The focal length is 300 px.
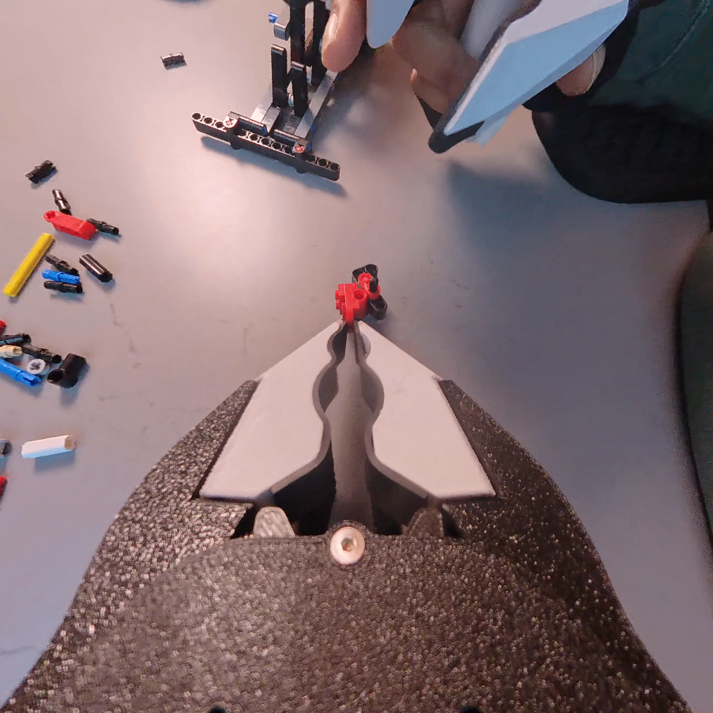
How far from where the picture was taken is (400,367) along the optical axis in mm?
104

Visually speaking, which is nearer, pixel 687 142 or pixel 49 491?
pixel 49 491

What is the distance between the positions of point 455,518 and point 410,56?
0.208 metres

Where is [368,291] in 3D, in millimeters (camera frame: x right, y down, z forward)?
(6, -33, 153)

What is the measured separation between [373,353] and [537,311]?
138 millimetres

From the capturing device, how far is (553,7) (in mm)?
77

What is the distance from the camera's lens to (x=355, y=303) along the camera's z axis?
14.7cm

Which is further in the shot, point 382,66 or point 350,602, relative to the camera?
point 382,66

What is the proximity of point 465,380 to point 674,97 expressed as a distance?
0.249 meters

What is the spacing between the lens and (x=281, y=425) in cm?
8.1

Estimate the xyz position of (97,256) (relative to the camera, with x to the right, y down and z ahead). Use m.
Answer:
(-0.147, -0.057, 0.170)

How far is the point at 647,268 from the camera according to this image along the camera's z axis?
0.212 metres

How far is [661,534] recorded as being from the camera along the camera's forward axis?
15.4 centimetres

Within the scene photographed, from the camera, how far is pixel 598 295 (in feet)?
0.656

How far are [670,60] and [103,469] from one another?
1.290 ft

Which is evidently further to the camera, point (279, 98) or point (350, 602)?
point (279, 98)

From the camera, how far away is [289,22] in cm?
19.6

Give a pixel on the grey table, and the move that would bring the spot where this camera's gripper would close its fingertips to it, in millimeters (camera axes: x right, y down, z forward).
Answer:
(520, 328), offset (102, -3, 33)
